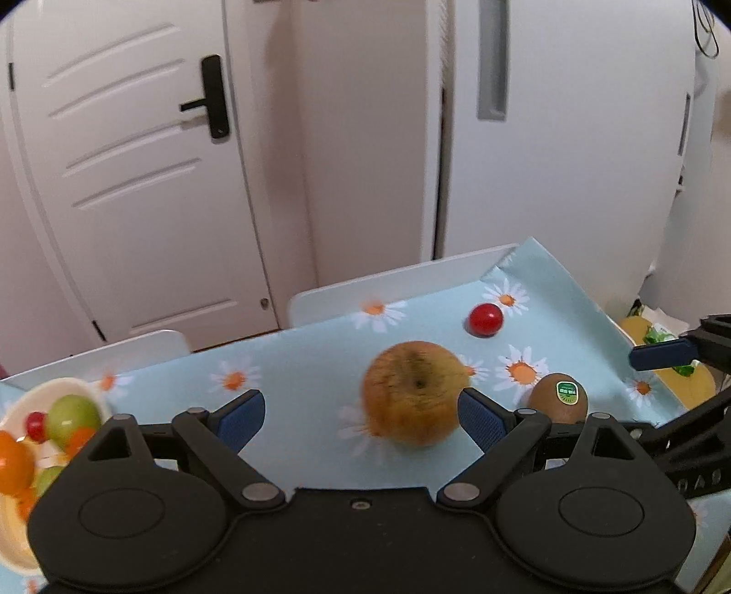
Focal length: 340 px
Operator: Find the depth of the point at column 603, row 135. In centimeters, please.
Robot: 40.5 cm
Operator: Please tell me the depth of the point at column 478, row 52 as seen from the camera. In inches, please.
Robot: 11.0 in
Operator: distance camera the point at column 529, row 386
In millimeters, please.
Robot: 264 mm
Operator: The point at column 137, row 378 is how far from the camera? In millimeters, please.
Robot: 277 mm
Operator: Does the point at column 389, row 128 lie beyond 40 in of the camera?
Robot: nope
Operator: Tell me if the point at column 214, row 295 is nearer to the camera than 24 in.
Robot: nope
